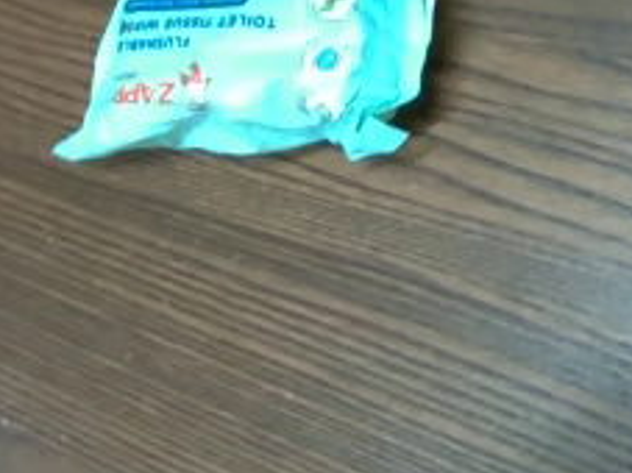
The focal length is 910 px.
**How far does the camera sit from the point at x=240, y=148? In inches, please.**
11

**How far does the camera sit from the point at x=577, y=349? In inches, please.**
9

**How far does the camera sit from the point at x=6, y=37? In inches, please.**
13

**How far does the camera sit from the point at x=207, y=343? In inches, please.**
11

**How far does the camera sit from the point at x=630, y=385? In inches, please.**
9

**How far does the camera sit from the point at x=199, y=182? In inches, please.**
12

